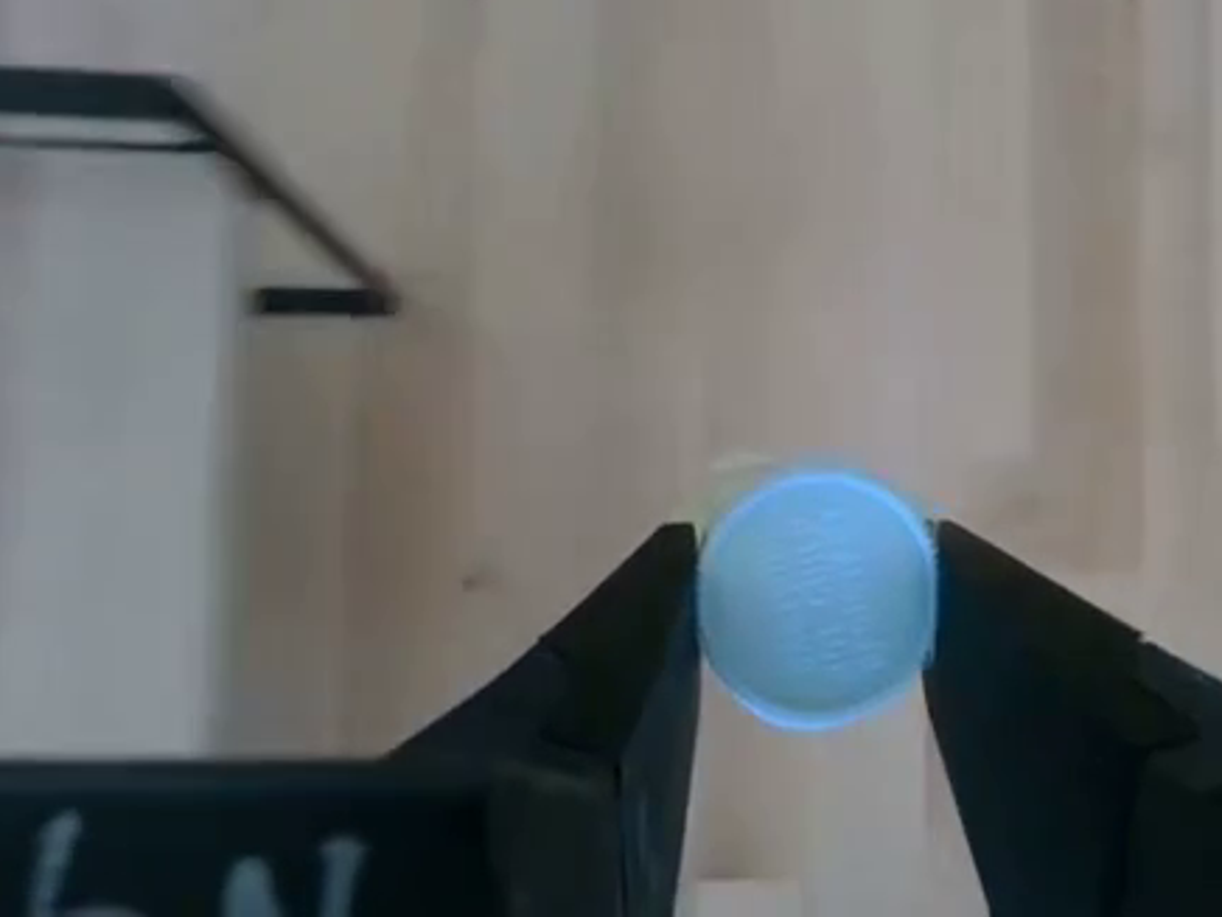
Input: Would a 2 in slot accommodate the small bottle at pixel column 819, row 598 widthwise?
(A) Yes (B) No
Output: (A) Yes
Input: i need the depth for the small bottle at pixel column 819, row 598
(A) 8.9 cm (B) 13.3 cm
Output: (A) 8.9 cm
